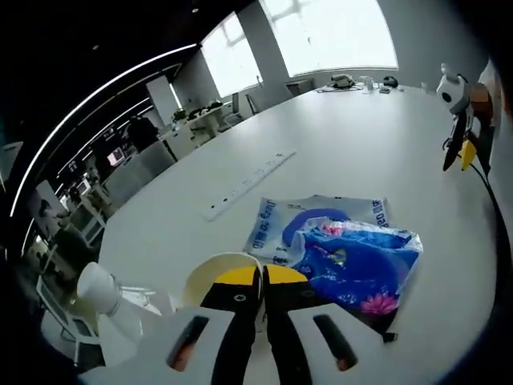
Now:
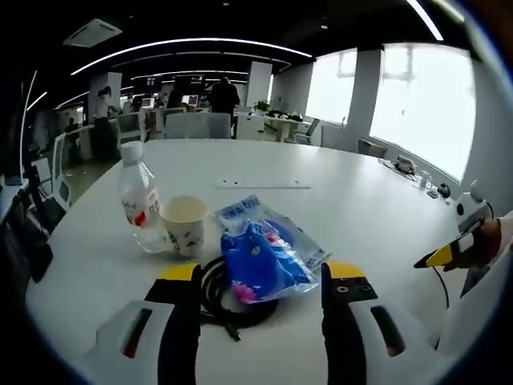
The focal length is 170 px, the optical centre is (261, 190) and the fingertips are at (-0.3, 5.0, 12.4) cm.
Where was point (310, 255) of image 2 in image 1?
[372, 214]
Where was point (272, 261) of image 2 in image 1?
[375, 253]
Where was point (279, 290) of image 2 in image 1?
[409, 270]
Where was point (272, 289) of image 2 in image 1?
[400, 276]
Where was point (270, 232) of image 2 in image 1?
[322, 224]
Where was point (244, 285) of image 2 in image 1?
[377, 296]
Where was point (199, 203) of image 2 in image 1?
[229, 257]
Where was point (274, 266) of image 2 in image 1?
[381, 254]
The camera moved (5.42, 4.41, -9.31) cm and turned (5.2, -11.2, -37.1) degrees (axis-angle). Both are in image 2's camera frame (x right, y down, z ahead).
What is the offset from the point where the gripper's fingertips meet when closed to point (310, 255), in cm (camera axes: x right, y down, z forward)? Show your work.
Match in image 1: (372, 214)
Lens distortion: too large to triangulate
Depth: about 26.0 cm
Right of the camera: about 8.2 cm
Down from the camera: about 10.8 cm
Offset = (right, down, depth) - fingertips = (8.2, 10.8, 26.0) - (-0.3, 5.0, 12.4) = (8.5, 5.8, 13.6) cm
Is that point where the fingertips would close? no
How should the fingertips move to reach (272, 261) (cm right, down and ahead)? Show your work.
Match in image 1: (375, 253)
Lens distortion: too large to triangulate
Depth: about 19.3 cm
Right of the camera: about 1.3 cm
Down from the camera: about 8.6 cm
Offset = (right, down, depth) - fingertips = (1.3, 8.6, 19.3) - (-0.3, 5.0, 12.4) = (1.6, 3.6, 6.9) cm
Is that point where the fingertips would close? no
